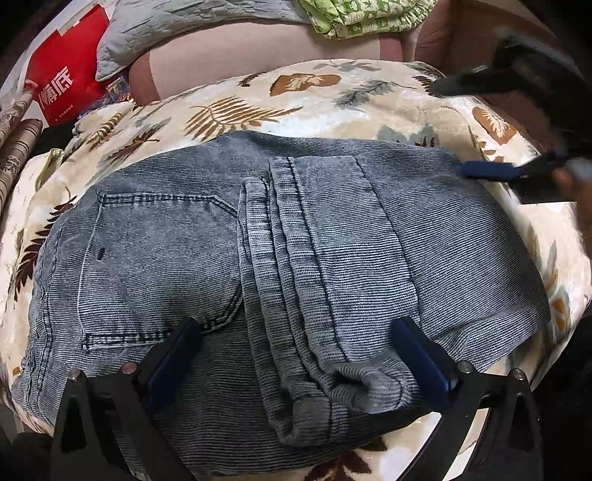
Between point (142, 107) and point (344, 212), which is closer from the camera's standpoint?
point (344, 212)

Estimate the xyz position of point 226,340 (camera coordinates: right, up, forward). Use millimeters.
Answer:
(-34, -43, 106)

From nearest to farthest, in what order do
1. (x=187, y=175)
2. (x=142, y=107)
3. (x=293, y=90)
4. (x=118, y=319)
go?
(x=118, y=319)
(x=187, y=175)
(x=293, y=90)
(x=142, y=107)

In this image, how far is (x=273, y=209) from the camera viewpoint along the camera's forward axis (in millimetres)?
135

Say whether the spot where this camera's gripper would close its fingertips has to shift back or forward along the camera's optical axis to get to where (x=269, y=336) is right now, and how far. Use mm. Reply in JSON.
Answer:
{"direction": "back", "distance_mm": 29}

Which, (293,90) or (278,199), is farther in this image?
(293,90)

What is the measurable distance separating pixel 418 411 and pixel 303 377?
5.6cm

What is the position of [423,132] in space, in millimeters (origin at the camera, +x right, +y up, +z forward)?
(149, 142, 206)

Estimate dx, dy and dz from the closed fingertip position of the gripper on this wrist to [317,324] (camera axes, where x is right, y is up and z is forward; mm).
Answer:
(11, 3, -31)

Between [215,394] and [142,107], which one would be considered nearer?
[215,394]

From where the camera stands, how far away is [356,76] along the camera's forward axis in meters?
0.33

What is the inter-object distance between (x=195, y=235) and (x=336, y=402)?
12.4cm

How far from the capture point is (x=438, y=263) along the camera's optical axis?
11.2 centimetres

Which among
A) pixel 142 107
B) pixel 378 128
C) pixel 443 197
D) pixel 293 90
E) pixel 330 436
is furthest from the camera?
pixel 142 107

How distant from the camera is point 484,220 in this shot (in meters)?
0.12

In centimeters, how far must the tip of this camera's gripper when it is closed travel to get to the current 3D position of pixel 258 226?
5.5

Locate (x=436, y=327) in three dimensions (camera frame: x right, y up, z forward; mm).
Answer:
(75, -39, 99)

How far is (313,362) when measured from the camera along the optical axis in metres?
0.09

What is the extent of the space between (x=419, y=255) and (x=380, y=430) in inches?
3.70

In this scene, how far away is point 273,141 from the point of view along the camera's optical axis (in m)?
0.18

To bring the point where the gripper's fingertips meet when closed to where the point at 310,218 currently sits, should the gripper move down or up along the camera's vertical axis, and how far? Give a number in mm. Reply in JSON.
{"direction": "up", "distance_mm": 56}

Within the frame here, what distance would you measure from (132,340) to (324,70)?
53.6 cm

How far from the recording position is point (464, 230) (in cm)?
12.0

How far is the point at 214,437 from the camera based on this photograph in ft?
0.24

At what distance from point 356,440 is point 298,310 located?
0.07m

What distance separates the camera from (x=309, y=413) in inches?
2.95

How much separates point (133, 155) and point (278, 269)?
0.939 feet
